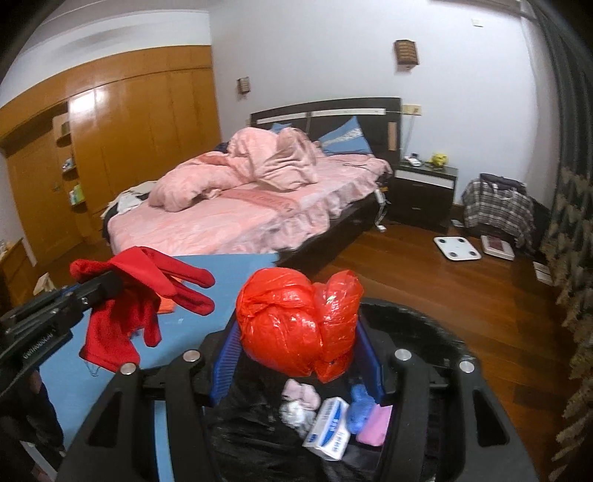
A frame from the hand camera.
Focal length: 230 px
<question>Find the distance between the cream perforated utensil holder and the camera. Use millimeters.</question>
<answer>no cream perforated utensil holder in this image</answer>
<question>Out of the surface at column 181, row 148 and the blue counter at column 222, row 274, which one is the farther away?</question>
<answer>surface at column 181, row 148</answer>
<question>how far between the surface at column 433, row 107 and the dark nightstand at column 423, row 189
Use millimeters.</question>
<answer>778</answer>
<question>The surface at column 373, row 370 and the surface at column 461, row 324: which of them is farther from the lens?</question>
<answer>surface at column 461, row 324</answer>
